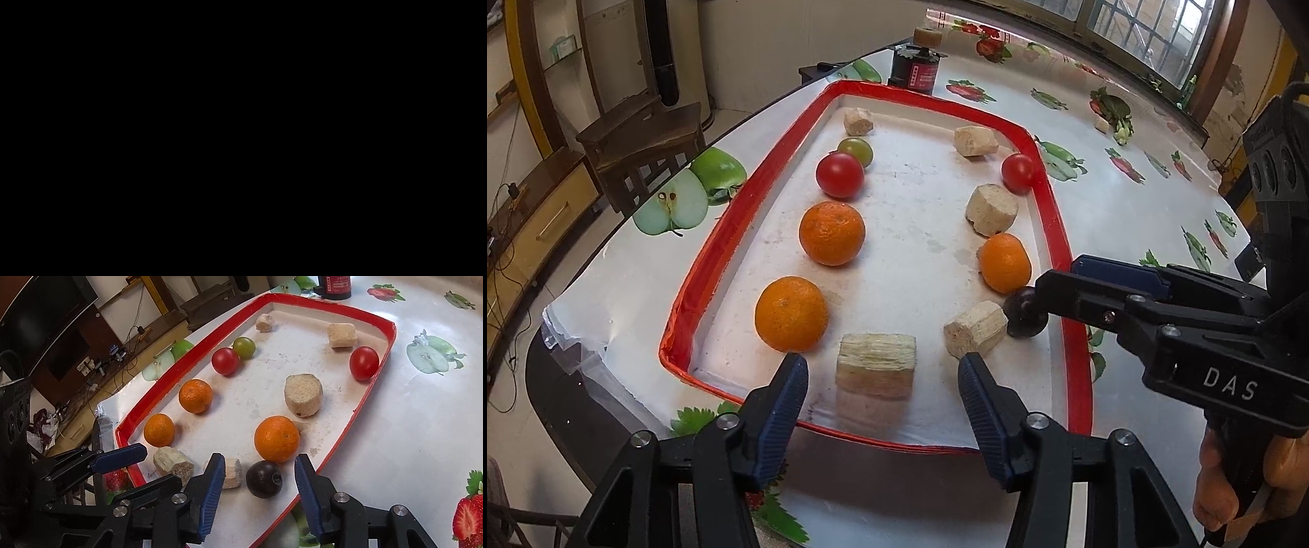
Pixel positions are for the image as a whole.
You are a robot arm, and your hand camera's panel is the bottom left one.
I'm wondering whether the dark plum near (264, 480) is less wide than 60 millimetres. Return a boolean.
True
Q: distance between the ridged chunk near (173, 463) and the dark jar near (334, 282) in millimetres? Just the number.
336
How much distance separates the camera from the dark jar near (334, 282) in millimetres? Just the number.
275
